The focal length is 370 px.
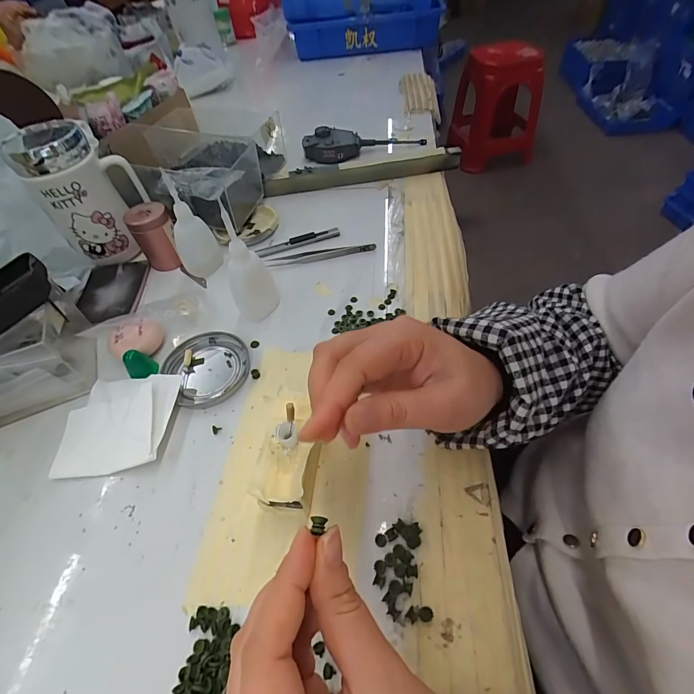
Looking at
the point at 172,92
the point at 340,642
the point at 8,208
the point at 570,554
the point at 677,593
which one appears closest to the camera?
the point at 340,642

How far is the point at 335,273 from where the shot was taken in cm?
40.9

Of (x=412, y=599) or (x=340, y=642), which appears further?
(x=412, y=599)

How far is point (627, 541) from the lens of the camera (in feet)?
0.710

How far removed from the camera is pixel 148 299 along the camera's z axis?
39.9cm

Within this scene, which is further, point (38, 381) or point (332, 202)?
point (332, 202)

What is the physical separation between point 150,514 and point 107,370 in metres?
0.148

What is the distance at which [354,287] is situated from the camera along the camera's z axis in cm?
39.3

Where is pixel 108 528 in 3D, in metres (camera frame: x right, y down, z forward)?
(-0.170, 0.129, 0.262)

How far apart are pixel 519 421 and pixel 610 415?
0.097m

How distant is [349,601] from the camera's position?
143 millimetres

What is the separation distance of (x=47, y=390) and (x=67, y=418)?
3.1 cm

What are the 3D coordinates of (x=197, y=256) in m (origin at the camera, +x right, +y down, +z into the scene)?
(-0.167, -0.101, 0.412)

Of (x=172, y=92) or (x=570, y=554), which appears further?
(x=172, y=92)

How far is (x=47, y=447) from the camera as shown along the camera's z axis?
30.0cm

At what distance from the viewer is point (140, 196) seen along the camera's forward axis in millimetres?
440

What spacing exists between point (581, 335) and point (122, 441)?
0.373 metres

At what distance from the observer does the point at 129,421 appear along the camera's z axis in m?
0.296

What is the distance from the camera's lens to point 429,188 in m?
0.503

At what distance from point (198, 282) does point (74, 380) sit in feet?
0.524

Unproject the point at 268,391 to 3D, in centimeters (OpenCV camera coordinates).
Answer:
(-6.8, 3.9, 31.9)

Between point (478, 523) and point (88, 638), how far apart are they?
253mm

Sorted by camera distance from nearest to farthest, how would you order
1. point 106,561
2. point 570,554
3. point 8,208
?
point 106,561 < point 570,554 < point 8,208
